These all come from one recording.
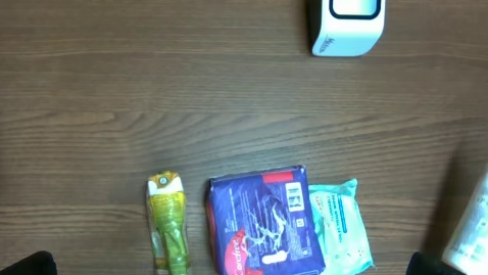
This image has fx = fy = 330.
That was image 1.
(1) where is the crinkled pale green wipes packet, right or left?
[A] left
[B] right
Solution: B
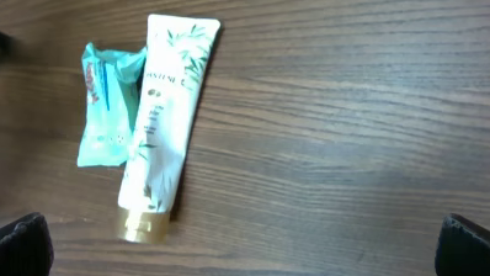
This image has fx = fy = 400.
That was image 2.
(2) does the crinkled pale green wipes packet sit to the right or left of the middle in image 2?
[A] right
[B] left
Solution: B
